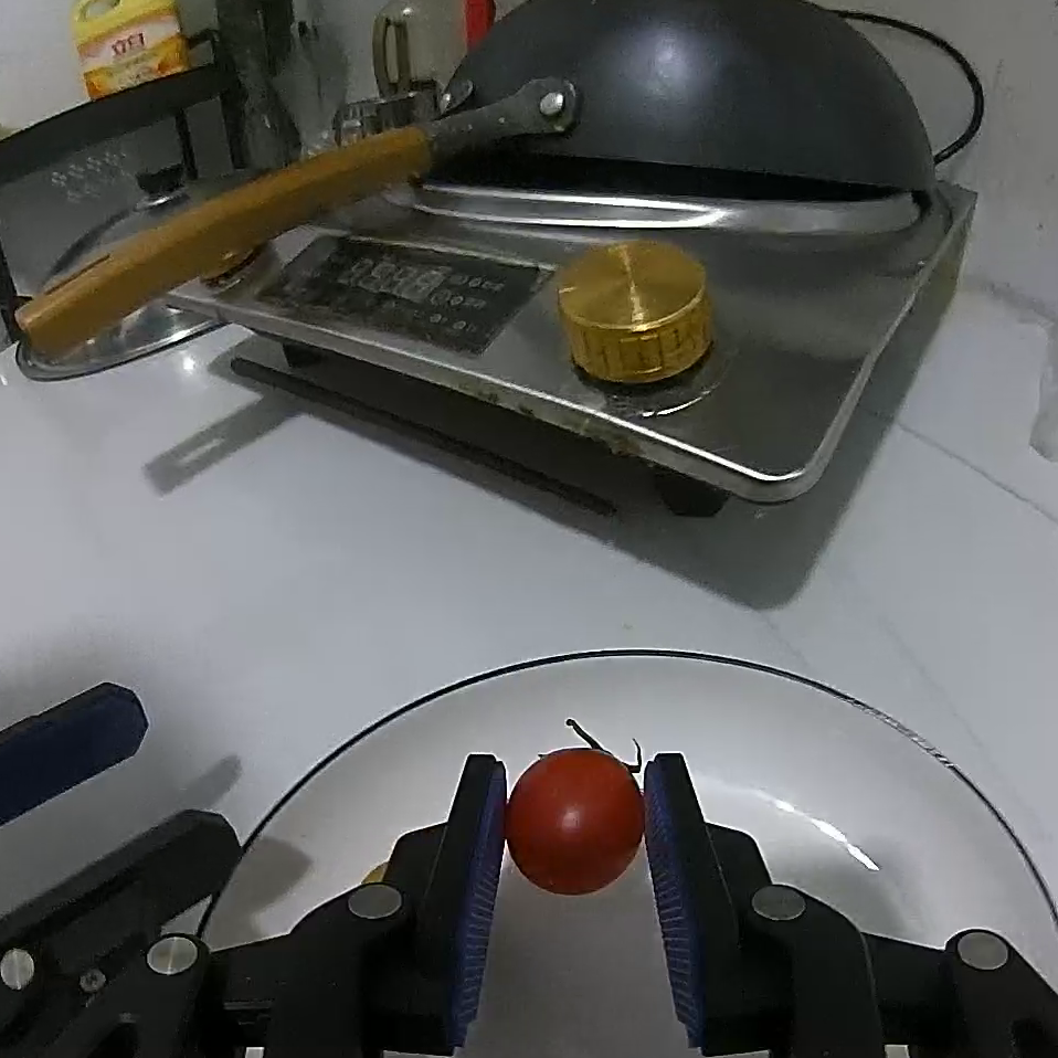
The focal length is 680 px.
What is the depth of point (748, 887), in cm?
8.4
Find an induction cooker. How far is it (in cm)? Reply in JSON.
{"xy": [583, 348], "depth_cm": 16.3}
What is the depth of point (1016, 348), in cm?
35.1
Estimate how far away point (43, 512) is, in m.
0.256
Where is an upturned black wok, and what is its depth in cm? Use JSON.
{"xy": [694, 94], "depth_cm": 23.3}
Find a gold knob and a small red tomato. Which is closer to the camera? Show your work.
Gold knob: pixel (635, 311), depth ~ 15.2 cm
Small red tomato: pixel (578, 820), depth ~ 11.1 cm
Depths: 11.1 < 15.2
Closer: small red tomato
